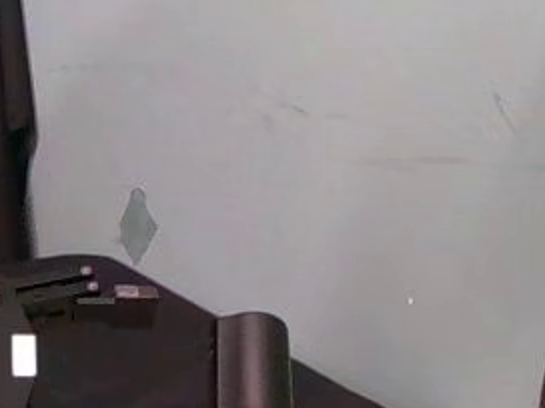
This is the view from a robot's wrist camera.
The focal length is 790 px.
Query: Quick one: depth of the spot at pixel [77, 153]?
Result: 85.4 centimeters
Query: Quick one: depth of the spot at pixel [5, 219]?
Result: 91.4 centimeters
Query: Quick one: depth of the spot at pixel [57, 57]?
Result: 85.7 centimeters
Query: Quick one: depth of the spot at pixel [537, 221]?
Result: 43.5 centimeters
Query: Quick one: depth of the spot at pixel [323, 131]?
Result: 55.4 centimeters
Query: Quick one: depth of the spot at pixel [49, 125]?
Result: 89.9 centimeters
